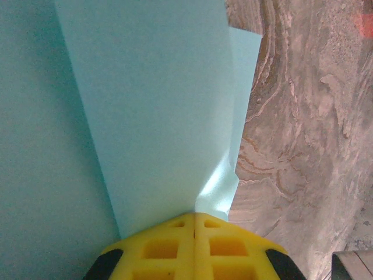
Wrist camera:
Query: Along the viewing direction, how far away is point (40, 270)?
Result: 5.8 cm
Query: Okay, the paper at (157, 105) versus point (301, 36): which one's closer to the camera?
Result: the paper at (157, 105)
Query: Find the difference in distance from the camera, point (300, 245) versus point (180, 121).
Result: 16.0 cm
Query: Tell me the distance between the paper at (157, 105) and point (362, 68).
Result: 19.7 cm
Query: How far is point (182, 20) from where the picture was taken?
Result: 6.1 cm
